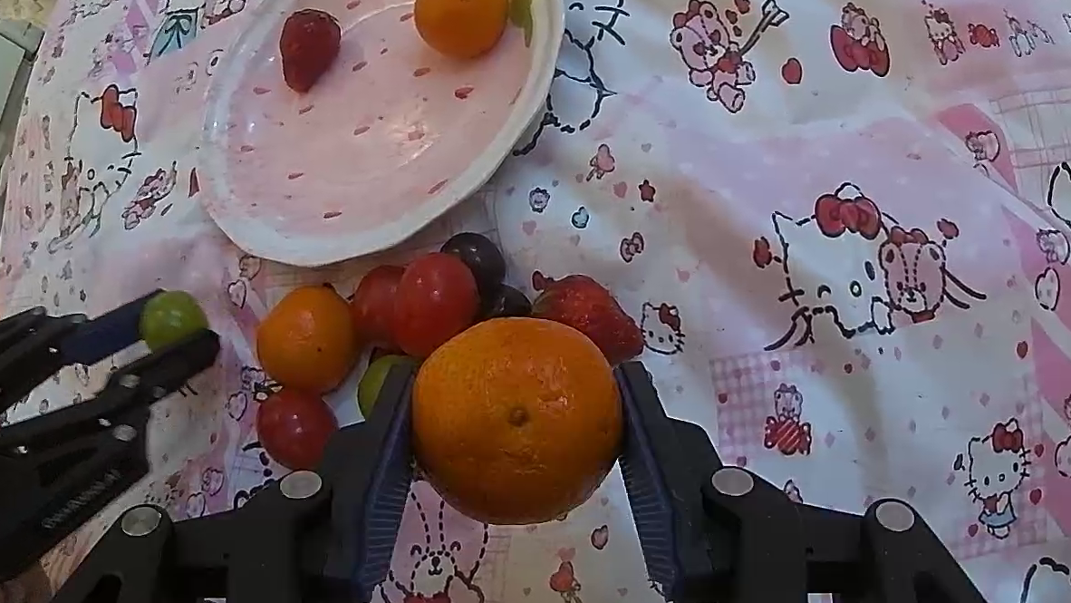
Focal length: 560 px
In a depth map where nearer surfaces are rendered brighter, which of the orange fruit at <516, 401> or the strawberry at <576, 303> would appear darker?
=> The strawberry
If a depth cutoff kept only the closer of the strawberry at <576, 303> and the orange fruit at <516, 401>, would the strawberry at <576, 303> be kept?
=> No
Reading the photo right to left like a line of Arabic text, do you come to the plate at <335, 171> before or after the photo's centre?
=> After
